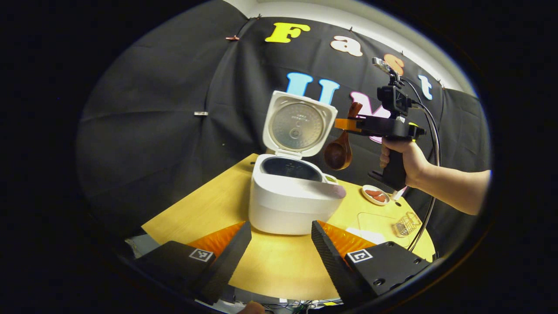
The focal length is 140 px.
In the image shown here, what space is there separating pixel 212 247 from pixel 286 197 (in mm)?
188

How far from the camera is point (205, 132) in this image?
33.11 inches

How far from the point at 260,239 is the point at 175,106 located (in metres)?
0.819

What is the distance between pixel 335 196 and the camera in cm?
28.0

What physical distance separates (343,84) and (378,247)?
37.07 inches

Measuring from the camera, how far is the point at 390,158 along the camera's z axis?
0.677 feet

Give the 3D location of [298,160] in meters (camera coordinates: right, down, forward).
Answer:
(0.072, 0.003, 0.521)

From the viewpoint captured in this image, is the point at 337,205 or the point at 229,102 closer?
the point at 337,205

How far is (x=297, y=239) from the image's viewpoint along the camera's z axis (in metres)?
0.324

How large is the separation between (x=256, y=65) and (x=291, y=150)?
73.7cm

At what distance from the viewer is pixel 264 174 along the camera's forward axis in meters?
0.300

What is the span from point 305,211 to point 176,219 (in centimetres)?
34.1

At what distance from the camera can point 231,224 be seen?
32.6 centimetres

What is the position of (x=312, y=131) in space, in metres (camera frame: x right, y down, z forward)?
(0.121, -0.119, 0.489)

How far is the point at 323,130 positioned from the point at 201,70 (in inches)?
32.31

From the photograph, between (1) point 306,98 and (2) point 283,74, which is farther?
(2) point 283,74

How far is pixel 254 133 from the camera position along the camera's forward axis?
874mm

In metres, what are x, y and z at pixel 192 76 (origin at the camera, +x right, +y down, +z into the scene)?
(-0.511, -0.558, 0.549)

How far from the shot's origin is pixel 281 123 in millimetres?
476

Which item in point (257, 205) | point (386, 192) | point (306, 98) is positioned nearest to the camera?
point (257, 205)

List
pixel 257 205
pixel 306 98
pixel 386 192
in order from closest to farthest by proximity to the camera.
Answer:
pixel 257 205
pixel 306 98
pixel 386 192

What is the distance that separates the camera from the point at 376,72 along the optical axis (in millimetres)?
588
